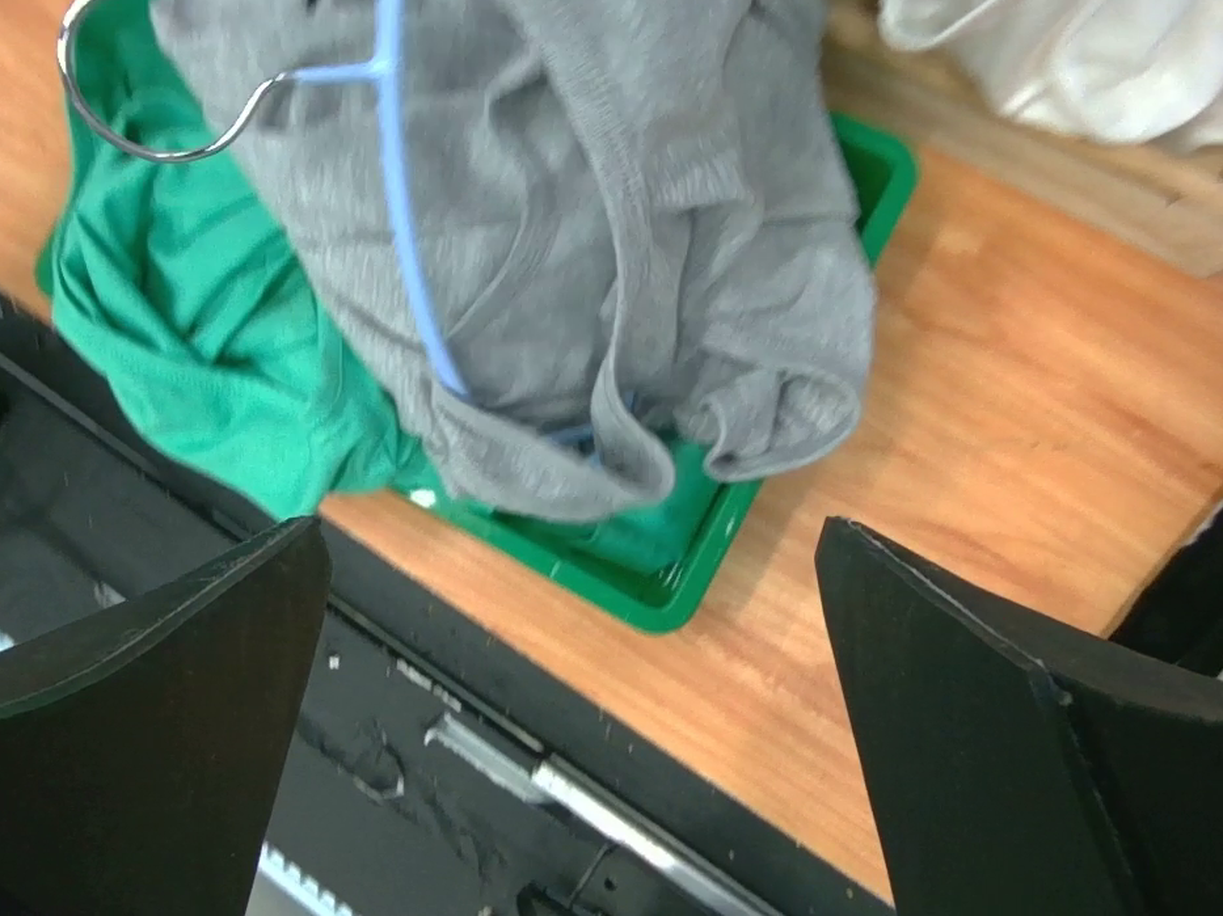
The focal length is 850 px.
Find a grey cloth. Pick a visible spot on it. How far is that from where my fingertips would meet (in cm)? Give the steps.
Where the fingertips would meet: at (568, 539), depth ~ 14.9 cm
Grey cloth: at (632, 186), depth ~ 30.9 cm
Ahead = object depth - fingertip depth = 30.9 - 14.9 = 16.0 cm
Right of the fingertips ~ 2.3 cm
Down from the fingertips ~ -11.0 cm
Total distance = sqrt(ahead**2 + right**2 + down**2) = sqrt(16.0**2 + 2.3**2 + (-11.0)**2) = 19.6 cm
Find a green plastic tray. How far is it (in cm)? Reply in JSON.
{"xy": [650, 603], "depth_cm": 36.8}
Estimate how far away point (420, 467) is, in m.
0.358
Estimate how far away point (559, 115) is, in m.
0.304
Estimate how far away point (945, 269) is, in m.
0.423
